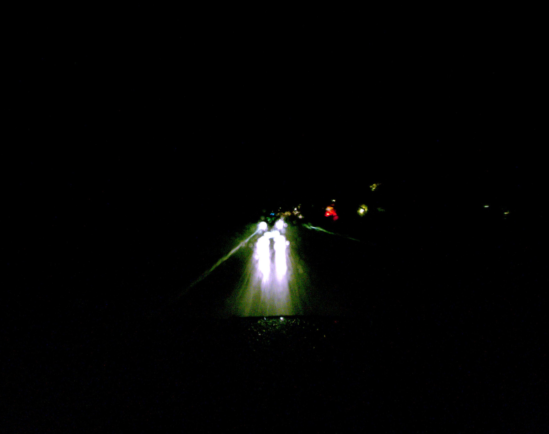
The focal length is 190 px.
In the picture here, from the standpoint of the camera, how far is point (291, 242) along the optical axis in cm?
1209

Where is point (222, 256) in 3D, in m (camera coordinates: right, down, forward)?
(-2.08, 1.46, 7.57)

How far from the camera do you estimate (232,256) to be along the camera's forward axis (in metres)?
8.39

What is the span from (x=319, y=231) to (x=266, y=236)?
556cm

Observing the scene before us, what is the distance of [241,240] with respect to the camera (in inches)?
504

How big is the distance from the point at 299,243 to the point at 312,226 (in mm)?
12999

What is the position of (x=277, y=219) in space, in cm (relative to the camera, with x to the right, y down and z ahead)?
(25, 0, 1920)

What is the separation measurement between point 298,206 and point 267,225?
4337 cm

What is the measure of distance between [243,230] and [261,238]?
4.90 meters

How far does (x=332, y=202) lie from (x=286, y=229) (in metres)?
6.48

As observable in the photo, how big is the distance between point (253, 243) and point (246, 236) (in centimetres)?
326

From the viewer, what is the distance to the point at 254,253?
8.77m

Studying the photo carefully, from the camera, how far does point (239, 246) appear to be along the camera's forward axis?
10.6m

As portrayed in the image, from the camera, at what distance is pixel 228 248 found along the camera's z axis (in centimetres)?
978

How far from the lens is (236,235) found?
1512cm

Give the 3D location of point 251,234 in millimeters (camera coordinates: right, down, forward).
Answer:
(-2219, 1371, 17508)

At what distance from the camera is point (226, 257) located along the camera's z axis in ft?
25.4

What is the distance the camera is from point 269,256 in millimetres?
8120
